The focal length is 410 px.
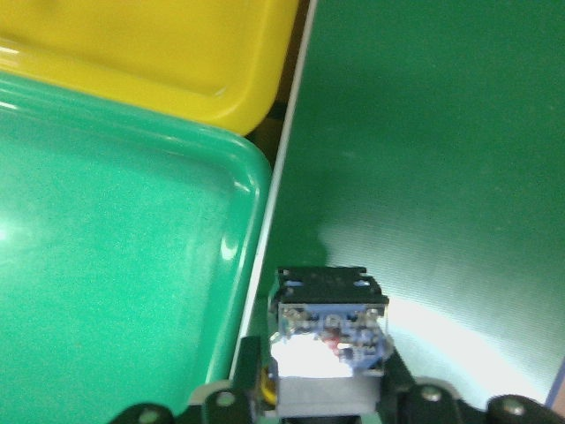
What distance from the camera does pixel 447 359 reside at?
0.189 metres

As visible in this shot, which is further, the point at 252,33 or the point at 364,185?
the point at 252,33

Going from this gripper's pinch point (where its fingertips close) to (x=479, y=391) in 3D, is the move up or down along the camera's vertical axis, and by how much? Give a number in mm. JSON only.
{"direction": "down", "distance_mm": 27}

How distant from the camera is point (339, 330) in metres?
0.131

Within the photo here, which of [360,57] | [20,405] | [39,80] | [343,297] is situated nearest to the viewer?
[343,297]

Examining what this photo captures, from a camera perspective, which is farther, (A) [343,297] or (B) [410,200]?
(B) [410,200]

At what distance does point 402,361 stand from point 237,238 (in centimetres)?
11.3

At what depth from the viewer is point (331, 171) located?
166 millimetres

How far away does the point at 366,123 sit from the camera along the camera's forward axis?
162 millimetres

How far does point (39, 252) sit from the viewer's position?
231 millimetres

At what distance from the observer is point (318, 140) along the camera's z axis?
16.2 centimetres

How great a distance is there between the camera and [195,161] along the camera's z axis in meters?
0.216

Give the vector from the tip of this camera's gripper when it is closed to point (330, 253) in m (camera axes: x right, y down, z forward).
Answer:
(0.008, -0.040, 0.014)

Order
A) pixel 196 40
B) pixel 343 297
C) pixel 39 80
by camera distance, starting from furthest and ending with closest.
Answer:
pixel 196 40, pixel 39 80, pixel 343 297

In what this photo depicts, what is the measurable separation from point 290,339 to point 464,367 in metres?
0.106

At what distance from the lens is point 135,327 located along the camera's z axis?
247 mm

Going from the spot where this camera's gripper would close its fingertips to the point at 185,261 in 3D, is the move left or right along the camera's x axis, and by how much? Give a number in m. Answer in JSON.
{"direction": "left", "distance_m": 0.069}

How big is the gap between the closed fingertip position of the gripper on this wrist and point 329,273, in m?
0.039

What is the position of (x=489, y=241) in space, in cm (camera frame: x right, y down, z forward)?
(8.8, 1.2, 17.5)

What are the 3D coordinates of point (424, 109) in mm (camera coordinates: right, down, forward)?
(55, -41, 161)

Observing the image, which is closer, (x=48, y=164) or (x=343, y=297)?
(x=343, y=297)

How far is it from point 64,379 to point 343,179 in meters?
0.217

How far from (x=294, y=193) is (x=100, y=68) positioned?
0.410ft

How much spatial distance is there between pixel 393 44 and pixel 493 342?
138 millimetres

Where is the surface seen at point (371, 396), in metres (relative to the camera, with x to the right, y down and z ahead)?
(0.028, 0.058, 0.129)

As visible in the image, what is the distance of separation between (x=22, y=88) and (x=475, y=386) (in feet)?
0.819

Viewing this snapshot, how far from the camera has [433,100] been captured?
0.161 m
